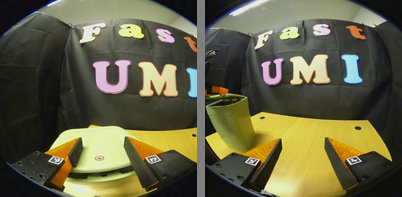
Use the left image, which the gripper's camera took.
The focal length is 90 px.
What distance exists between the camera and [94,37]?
62.1 centimetres

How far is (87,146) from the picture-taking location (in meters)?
0.15

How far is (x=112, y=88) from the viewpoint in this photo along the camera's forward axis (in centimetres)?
66.4

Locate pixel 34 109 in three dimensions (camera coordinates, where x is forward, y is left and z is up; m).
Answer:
(0.494, 0.466, -0.090)

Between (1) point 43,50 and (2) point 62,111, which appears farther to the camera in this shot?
(2) point 62,111

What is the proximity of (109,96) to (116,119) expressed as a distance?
23.4cm

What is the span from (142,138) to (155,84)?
469 mm

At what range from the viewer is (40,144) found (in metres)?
0.51

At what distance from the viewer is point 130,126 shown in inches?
27.04

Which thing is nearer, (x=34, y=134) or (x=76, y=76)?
(x=34, y=134)

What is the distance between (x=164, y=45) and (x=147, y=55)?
0.24 meters

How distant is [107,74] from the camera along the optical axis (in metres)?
0.66

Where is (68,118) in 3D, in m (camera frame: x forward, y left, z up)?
(0.873, 0.326, -0.245)

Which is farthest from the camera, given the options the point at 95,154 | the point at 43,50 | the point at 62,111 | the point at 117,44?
the point at 62,111

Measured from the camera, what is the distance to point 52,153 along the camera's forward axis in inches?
2.92

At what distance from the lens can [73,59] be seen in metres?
0.73

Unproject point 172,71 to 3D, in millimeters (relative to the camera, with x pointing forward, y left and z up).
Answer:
(465, -578, 246)

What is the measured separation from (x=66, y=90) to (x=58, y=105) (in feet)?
0.60

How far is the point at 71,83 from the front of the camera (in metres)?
0.79

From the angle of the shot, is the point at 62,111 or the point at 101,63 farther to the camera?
the point at 62,111

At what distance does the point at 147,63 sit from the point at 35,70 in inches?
32.57

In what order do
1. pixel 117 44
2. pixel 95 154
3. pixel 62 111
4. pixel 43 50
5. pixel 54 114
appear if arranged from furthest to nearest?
pixel 62 111, pixel 54 114, pixel 117 44, pixel 43 50, pixel 95 154

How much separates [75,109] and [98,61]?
0.56 meters
